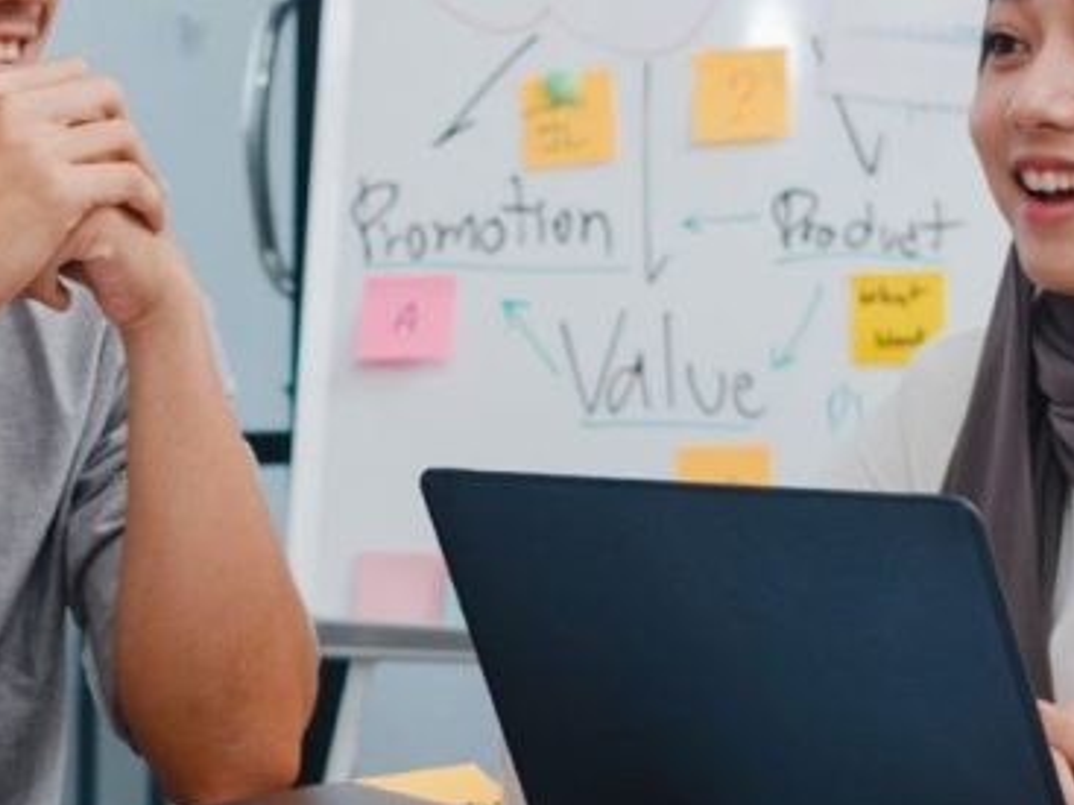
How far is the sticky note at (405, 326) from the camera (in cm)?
305.5
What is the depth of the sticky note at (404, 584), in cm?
299.6
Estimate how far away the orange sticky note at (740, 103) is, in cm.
304.5
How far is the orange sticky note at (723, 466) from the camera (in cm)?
300.4
